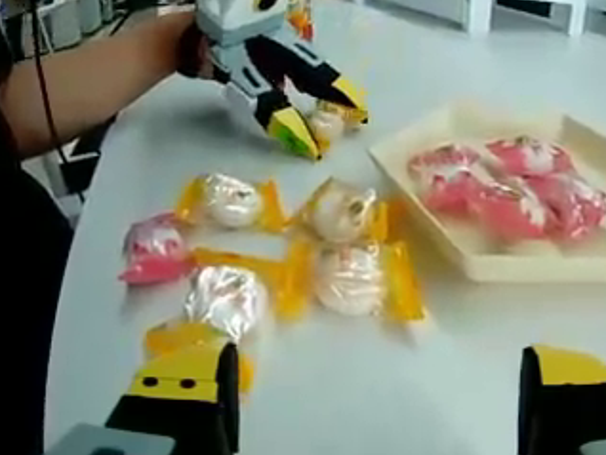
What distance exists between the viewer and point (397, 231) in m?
0.23

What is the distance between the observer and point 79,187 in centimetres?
54.9

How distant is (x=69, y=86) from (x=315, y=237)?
0.994ft

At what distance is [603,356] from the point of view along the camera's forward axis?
0.14m

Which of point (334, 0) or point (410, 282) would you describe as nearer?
point (410, 282)

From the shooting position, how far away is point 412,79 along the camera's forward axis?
18.44 inches

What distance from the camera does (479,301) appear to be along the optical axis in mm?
188

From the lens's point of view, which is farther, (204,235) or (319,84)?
(319,84)

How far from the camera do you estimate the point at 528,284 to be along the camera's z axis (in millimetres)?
190

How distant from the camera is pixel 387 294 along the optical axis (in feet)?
0.61

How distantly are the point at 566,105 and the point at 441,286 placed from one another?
1.137ft

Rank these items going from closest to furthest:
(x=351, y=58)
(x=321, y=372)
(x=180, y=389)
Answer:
(x=180, y=389) < (x=321, y=372) < (x=351, y=58)

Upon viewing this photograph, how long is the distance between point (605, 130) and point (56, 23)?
18.140ft

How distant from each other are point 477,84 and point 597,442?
0.48m

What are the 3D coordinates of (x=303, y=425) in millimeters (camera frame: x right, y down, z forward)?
(-3, 80, 148)

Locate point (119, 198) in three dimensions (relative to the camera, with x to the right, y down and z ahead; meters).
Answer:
(-0.143, -0.016, 0.288)

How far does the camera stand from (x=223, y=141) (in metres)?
0.35

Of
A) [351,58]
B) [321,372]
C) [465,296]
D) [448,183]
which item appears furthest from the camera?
[351,58]

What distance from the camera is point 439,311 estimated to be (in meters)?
0.19

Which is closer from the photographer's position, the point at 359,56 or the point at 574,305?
the point at 574,305

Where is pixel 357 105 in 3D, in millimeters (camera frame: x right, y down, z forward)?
(47, -107, 338)

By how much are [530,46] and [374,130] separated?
536mm

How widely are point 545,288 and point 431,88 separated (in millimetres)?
322
